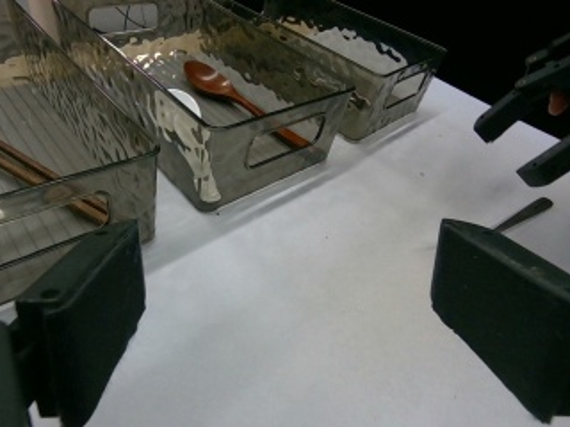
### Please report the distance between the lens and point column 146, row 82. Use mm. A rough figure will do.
274 millimeters

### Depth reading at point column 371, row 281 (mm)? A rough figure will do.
282 millimeters

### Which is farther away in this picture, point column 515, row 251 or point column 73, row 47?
point column 73, row 47

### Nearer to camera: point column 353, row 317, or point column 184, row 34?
point column 353, row 317

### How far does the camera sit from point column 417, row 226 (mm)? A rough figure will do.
339 millimeters

